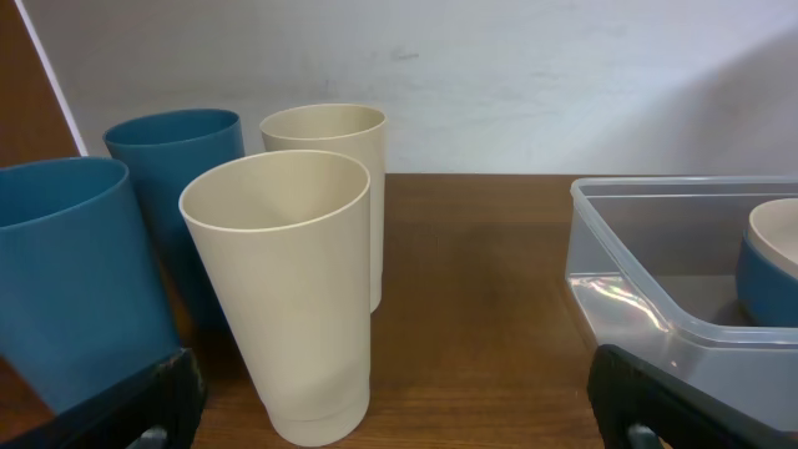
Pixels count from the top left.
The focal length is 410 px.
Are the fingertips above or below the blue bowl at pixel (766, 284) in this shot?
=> below
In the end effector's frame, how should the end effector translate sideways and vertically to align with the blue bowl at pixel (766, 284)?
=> 27.0 cm to the right, 9.7 cm down
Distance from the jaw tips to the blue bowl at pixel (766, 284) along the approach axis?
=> around 17.7 cm
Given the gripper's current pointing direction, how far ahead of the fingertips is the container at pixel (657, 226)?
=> around 26.4 cm
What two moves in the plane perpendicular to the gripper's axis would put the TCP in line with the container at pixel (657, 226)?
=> 23.8 cm to the right, 9.2 cm down
